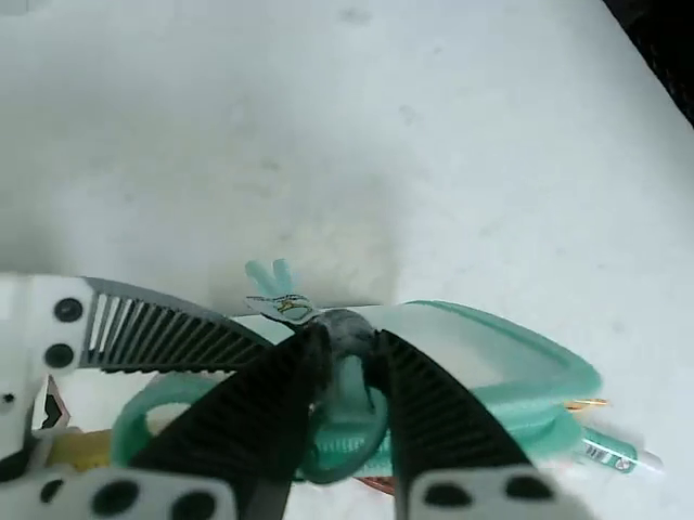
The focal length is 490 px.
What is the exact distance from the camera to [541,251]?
1.080ft

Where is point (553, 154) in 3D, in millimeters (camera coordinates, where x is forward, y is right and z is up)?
(337, 134, 73)

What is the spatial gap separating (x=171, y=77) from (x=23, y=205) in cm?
11.4

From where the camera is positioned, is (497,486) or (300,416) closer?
(497,486)

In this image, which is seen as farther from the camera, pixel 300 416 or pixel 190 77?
pixel 190 77

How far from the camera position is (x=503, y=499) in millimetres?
75

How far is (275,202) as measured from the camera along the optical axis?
30.6 centimetres

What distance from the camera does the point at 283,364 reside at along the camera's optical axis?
11.7 centimetres

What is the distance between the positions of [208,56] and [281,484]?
0.28 meters

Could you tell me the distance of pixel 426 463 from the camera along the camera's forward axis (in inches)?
3.37

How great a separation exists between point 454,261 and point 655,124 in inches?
7.12

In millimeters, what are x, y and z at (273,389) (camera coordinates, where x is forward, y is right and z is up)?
(107, -19, -28)

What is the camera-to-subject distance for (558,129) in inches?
13.35

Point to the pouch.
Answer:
[487,348]

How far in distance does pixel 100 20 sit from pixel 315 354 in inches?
11.32

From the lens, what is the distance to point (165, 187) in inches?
11.64

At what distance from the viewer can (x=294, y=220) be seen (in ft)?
1.01
